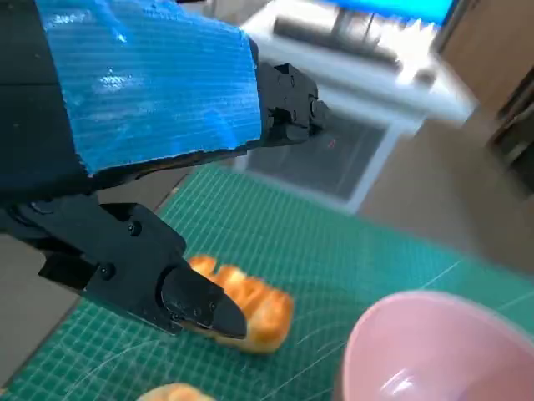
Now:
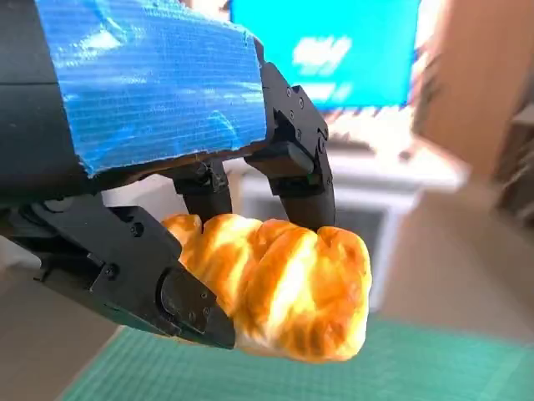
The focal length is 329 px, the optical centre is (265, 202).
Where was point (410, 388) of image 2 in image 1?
[379, 269]
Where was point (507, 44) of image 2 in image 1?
out of view
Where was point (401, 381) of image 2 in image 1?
[375, 264]
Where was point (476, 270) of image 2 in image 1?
[451, 197]
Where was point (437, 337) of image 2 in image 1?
[407, 241]
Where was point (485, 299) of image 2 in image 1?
[449, 222]
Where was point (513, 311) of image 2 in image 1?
[469, 236]
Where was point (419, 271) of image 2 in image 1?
[401, 189]
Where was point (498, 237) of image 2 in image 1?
[482, 171]
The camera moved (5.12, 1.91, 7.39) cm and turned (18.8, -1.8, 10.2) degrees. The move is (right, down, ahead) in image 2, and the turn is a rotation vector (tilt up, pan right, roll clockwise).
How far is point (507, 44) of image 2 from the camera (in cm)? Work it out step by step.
Match in image 1: out of view, so can't triangulate
Estimated depth ≈ 234.5 cm
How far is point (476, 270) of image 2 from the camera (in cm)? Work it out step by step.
Match in image 1: (451, 197)
Lens distortion: small
Corrected for the turn = (451, 197) rotated by (-18.8, 1.8, -10.2) degrees = (477, 272)
Shift in y = 272 - 270 = 2 px, too small to triangulate
Estimated depth ≈ 166.7 cm
